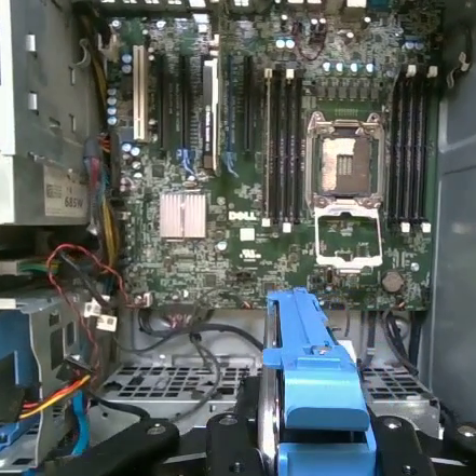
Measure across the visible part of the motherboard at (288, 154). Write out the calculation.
Actual size ≈ 31.9 cm
Edges: (112, 154), (435, 154)
Size in pixels = 435 - 112 = 323 px
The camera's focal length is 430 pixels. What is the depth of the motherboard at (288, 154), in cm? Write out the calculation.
Distance from the camera = focal length * actual size / size in pixels = 430 * 31.9 / 323 = 42.5 cm
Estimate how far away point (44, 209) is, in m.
0.317
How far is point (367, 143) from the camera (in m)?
0.422
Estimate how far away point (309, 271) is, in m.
0.435
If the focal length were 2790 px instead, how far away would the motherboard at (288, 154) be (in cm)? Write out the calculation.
Distance from the camera = focal length * actual size / size in pixels = 2790 * 31.9 / 323 = 275.5 cm
